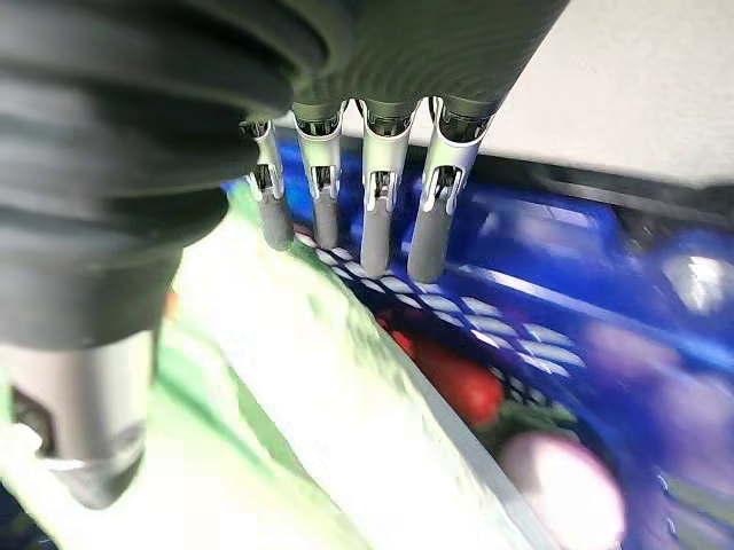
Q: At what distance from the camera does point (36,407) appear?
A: 6.1 centimeters or so.
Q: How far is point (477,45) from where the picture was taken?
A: Looks like 7.1 centimeters.
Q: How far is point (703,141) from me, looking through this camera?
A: Maybe 11.9 centimeters.
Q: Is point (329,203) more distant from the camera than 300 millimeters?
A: no
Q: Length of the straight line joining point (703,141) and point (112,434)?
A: About 18.6 centimeters, straight-line.
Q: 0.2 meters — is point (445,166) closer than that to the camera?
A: yes
